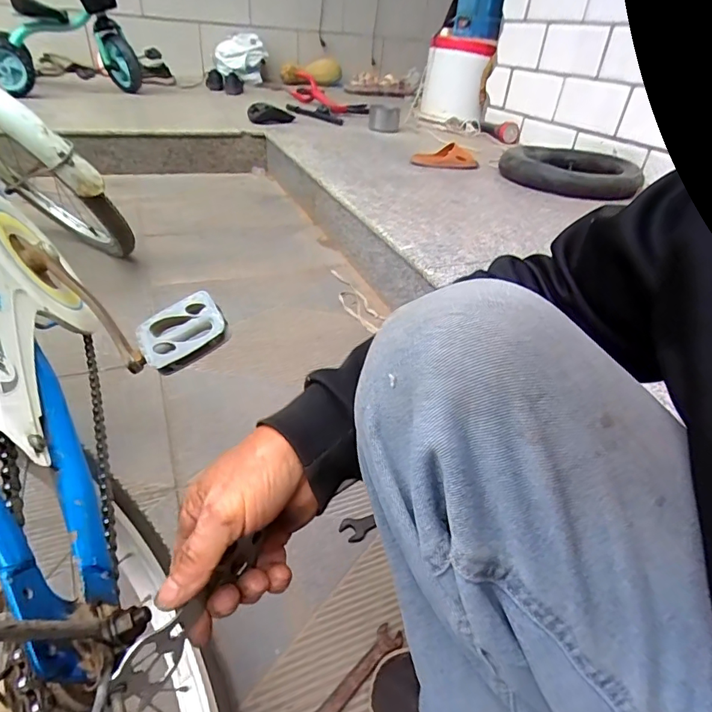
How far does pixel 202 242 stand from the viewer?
4.156 ft

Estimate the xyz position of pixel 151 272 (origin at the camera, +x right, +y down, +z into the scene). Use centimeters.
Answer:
(-48.8, -19.9, 110.3)

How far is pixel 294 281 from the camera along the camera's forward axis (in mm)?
1127

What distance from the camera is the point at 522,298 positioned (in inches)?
8.45

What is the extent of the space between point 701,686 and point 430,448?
0.17 m

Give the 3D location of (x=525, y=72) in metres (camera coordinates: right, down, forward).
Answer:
(0.679, -1.138, 1.852)

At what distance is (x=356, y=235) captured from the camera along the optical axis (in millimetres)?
1162

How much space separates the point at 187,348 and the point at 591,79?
1.81 m

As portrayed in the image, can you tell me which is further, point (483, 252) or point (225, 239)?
point (225, 239)

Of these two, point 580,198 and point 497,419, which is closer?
point 497,419

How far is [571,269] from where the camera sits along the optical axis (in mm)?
330

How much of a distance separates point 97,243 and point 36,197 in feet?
0.50

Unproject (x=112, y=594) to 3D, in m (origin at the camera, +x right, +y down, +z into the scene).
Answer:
(-0.146, 0.143, 0.276)

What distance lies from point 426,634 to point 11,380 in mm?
340

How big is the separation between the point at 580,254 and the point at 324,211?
3.562 ft

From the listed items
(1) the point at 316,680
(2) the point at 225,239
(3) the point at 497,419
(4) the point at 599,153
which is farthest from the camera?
(4) the point at 599,153

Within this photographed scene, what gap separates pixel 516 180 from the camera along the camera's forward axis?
1428 millimetres

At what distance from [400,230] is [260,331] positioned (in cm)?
37.8

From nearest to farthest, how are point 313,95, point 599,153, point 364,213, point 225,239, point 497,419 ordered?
point 497,419
point 364,213
point 225,239
point 599,153
point 313,95

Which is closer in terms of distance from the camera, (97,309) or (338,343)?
(97,309)

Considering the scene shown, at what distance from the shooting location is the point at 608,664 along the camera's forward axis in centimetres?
20.1

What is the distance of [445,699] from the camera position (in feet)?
1.11

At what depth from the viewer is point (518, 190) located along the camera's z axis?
4.602ft
